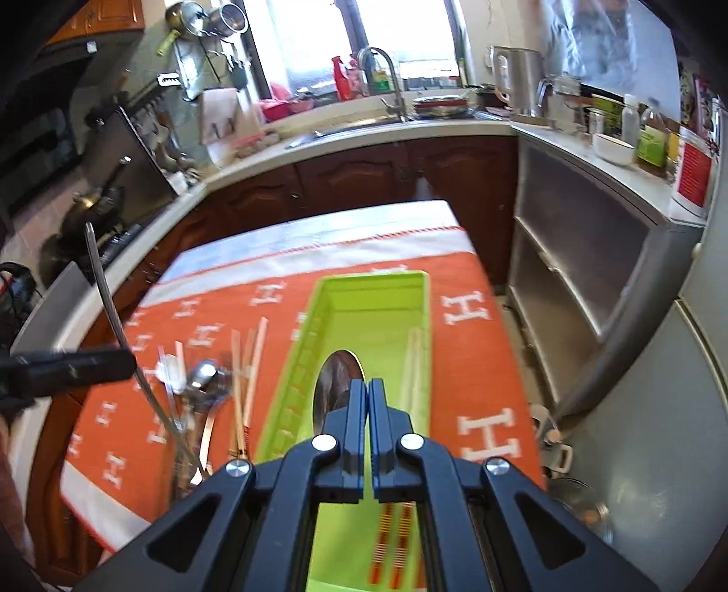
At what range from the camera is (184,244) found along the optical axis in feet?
2.41

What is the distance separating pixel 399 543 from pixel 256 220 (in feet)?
3.35

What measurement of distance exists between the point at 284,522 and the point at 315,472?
0.071 feet

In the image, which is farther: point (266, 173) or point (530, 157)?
point (266, 173)

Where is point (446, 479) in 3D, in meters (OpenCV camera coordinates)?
(0.022, 0.044, 0.063)

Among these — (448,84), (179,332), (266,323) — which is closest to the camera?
(266,323)

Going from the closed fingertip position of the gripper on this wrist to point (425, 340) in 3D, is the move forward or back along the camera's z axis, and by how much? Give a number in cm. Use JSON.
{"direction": "forward", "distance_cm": 9.1}

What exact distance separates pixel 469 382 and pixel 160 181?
1063mm

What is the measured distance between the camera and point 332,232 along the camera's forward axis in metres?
0.49

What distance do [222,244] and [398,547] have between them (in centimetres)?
65.6

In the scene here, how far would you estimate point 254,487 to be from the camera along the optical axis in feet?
0.20

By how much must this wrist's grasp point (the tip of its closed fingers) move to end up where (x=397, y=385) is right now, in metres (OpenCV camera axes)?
(0.029, 0.029, 0.116)

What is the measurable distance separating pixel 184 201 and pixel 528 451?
3.293 ft

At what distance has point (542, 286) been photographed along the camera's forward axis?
0.75 meters

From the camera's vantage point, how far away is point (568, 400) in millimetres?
603

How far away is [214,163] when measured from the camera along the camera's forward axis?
0.92 metres

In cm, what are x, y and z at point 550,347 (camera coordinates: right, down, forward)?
(58.0, 10.4, 72.8)

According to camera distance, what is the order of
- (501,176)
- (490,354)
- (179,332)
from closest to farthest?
(490,354) < (179,332) < (501,176)

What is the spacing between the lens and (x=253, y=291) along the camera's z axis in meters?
0.40

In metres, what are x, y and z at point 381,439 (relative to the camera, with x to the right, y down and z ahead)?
(0.005, 0.040, 0.082)

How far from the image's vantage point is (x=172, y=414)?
0.26m

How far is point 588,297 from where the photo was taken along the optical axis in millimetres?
488

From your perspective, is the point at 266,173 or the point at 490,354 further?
the point at 266,173

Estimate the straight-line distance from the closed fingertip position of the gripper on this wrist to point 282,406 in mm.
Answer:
109

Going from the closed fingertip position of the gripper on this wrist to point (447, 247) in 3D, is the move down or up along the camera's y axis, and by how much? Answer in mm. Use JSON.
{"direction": "up", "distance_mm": 132}

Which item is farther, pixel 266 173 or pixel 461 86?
pixel 461 86

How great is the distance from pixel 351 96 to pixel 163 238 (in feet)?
3.49
